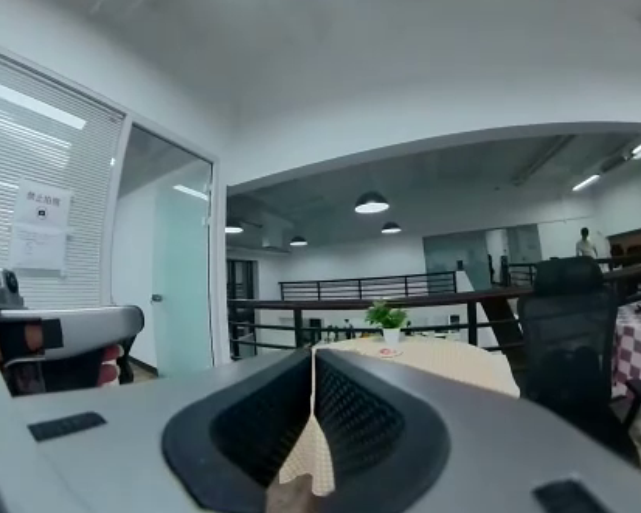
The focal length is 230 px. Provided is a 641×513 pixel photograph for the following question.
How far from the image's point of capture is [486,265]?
20.062 feet

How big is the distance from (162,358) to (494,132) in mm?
3813

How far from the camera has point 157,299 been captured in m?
2.25

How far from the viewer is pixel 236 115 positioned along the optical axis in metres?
2.33

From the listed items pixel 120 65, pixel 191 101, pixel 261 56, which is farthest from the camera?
pixel 261 56

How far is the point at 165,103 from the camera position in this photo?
1526 mm

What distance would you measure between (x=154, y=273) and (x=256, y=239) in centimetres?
330.8

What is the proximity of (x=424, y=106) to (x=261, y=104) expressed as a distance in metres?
1.69

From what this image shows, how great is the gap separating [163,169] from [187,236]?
27.46 inches

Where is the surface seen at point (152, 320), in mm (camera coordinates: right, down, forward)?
(-1903, 759, 2289)

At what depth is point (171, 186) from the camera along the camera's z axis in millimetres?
1772

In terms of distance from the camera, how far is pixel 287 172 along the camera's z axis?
6.719 feet

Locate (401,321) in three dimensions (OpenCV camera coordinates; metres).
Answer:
(0.485, 0.396, 1.357)

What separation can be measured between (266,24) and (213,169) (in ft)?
5.38

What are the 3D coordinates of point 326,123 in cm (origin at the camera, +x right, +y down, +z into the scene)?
(6.2, -119.0, 189.0)

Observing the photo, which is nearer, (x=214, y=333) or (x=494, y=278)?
(x=214, y=333)

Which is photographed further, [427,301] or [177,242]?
[177,242]

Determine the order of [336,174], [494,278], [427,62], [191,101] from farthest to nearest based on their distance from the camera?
[494,278], [336,174], [191,101], [427,62]

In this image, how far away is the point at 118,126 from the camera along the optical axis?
1.17 metres

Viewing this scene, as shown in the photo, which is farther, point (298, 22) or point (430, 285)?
point (430, 285)

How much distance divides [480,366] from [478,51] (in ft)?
7.93

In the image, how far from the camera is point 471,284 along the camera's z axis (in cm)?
573.1

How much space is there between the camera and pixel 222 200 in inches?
84.04
